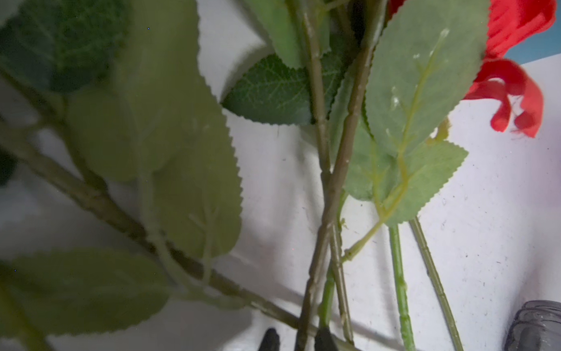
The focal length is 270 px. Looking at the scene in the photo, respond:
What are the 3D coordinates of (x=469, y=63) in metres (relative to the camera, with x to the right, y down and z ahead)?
(0.062, -0.034, 0.088)

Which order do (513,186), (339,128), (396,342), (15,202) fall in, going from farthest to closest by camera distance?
(513,186) → (396,342) → (339,128) → (15,202)

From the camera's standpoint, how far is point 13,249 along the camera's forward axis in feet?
0.228

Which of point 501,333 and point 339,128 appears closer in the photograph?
point 339,128

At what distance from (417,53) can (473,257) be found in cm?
17.2

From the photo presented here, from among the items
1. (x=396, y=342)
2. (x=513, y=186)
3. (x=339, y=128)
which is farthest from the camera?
(x=513, y=186)

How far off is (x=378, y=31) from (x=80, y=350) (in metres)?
0.126

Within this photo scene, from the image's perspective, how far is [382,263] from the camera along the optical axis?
0.139m

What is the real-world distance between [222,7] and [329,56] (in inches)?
1.49

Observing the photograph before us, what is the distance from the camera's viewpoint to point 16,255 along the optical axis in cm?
7.0

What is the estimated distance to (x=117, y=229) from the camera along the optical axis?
0.260 feet

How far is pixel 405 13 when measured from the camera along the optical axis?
0.258ft

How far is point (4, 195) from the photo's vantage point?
0.068 meters

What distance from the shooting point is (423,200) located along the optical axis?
0.117 metres

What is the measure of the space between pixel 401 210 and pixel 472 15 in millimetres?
68

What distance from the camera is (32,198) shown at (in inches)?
2.79

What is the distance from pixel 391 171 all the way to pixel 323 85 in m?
0.040

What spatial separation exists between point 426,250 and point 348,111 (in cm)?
10.8

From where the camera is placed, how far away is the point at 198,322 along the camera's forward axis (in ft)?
0.304

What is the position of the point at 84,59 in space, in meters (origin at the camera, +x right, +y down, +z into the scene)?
(-0.043, -0.024, 0.064)

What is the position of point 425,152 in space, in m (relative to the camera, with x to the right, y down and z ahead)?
(0.060, -0.009, 0.109)

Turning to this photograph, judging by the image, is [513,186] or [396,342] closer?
[396,342]
